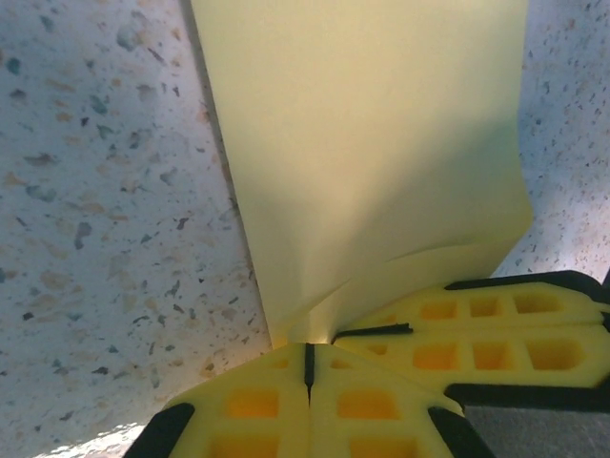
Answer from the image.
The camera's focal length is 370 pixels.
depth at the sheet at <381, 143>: 9.3 centimetres
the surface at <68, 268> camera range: 6.5 centimetres
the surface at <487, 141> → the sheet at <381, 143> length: 4.1 centimetres
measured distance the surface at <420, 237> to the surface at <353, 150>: 3.8 centimetres
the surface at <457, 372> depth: 7.8 centimetres
